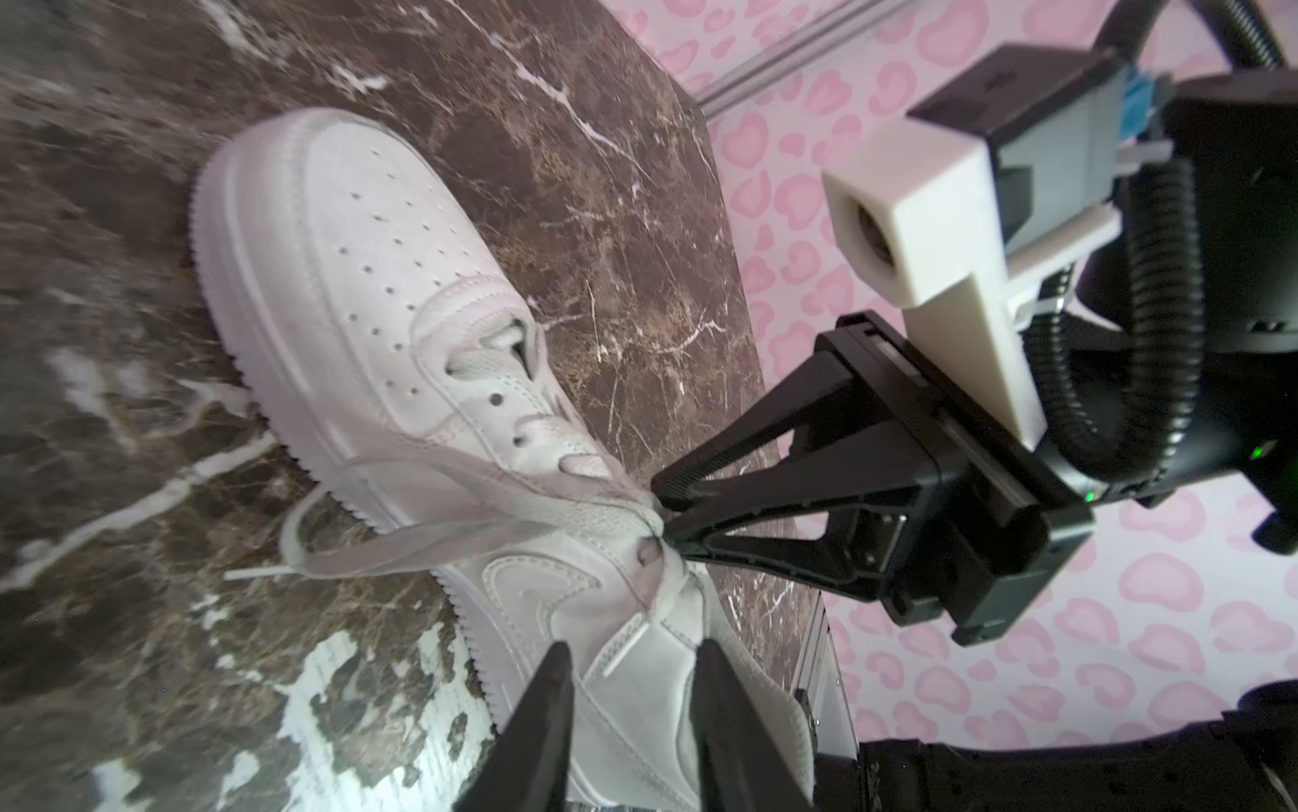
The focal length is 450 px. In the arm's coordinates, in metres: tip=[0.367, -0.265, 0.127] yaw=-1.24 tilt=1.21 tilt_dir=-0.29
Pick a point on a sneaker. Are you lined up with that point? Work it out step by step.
Sneaker: at (385, 340)
Spot straight below the gripper: (332, 647)
Gap right in the picture: about -0.033 m, after correcting for the viewing angle (in raw pixels, the point is right of the landing spot)
Gap up in the picture: about 0.076 m
Picture right, in the arm's axes = (cos(yaw), sin(yaw)) = (cos(-1.24), sin(-1.24)) = (0.325, -0.946)
Picture up, in the arm's axes = (-sin(yaw), cos(yaw)) = (0.946, 0.325)
Move = gap right * picture right + gap up * picture up = -0.033 * (0.325, -0.946) + 0.076 * (0.946, 0.325) = (0.061, 0.056) m
Goal = tip + move = (0.367, -0.265) + (0.061, 0.056) = (0.428, -0.209) m
Distance to move = sqrt(0.061^2 + 0.056^2) = 0.083 m
Lined up (within 0.02 m)? 0.083 >= 0.02, so no
